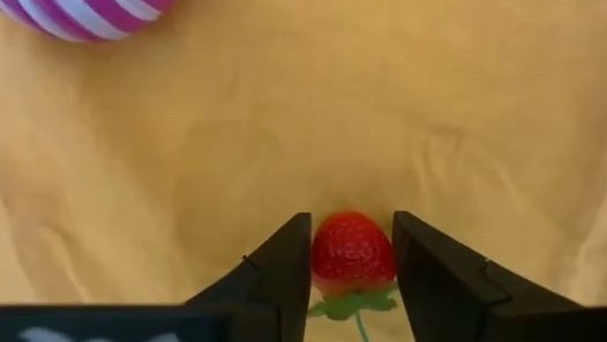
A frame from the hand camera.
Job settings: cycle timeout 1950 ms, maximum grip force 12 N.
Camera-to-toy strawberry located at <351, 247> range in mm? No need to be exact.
102 millimetres
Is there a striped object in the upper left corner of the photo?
Yes, there is.
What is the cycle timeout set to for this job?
1950 ms
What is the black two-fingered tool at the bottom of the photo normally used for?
Gripping and picking up objects
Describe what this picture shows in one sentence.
A dark two-fingered gripper is positioned around a red strawberry with a green leafy top on a yellow-orange cloth, with a purple-and-white striped object at the upper left.
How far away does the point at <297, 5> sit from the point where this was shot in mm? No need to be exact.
102 millimetres
